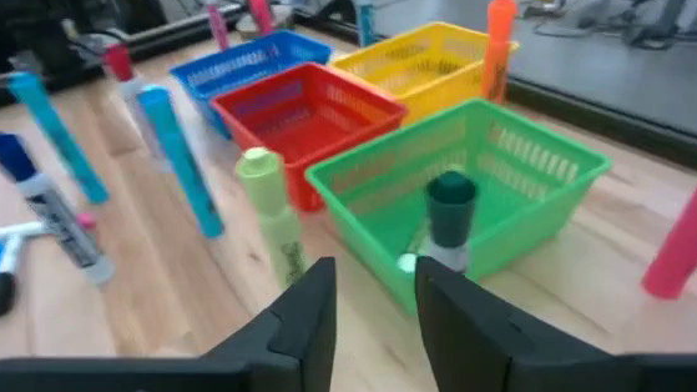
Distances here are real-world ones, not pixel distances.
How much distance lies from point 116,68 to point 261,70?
0.658ft

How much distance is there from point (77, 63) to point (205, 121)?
312 mm

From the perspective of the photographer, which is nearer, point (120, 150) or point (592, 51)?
point (120, 150)

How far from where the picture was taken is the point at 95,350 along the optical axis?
0.242 meters

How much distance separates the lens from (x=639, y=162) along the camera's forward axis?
12.77 inches

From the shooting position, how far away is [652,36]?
251.3 cm

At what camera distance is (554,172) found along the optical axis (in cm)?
27.1

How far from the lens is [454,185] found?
5.51 inches

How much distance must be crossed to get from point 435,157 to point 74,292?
11.15 inches

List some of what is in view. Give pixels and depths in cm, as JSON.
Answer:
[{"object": "standing marker", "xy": [448, 224], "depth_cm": 14.5}]

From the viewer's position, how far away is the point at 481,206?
0.989 feet

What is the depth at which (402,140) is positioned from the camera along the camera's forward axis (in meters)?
0.290

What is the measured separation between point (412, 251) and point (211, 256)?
0.147 meters

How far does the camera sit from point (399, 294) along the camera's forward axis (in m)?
0.230

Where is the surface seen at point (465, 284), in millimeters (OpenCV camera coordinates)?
(25, 19, 87)

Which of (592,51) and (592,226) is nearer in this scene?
(592,226)

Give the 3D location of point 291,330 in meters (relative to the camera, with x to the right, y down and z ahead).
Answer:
(-0.009, 0.022, 0.066)
